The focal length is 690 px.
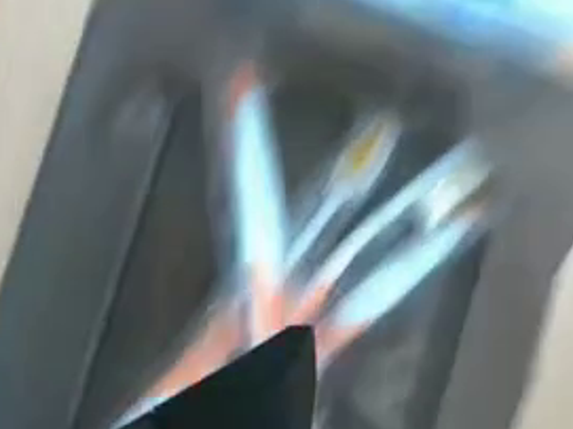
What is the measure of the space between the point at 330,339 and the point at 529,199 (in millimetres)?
91

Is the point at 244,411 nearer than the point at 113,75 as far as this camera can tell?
Yes

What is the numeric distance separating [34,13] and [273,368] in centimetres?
19.8

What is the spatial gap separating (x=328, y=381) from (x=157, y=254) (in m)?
0.072

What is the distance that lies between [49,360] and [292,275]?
0.086 m

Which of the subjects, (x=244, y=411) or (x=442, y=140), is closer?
(x=244, y=411)

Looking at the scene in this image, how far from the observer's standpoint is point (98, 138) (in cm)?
24.6

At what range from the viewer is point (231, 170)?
245mm

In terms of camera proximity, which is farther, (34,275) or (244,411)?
(34,275)

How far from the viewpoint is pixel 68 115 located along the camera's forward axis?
24.7 cm

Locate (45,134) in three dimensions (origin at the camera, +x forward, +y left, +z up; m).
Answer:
(0.247, 0.077, 0.026)

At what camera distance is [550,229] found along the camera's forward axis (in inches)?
9.69

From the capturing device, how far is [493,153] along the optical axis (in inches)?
9.64

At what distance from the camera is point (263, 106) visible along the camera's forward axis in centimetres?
24.7

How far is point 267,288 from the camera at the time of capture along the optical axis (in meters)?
0.219

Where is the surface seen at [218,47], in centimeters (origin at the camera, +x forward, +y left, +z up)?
(24.9, 2.2, 5.7)

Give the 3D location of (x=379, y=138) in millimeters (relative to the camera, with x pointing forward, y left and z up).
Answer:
(241, -33, 27)

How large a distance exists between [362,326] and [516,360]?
0.062m

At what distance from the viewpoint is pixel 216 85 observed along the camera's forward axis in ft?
0.812

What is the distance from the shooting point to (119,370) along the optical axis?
0.242 metres

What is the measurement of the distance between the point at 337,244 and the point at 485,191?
0.058m
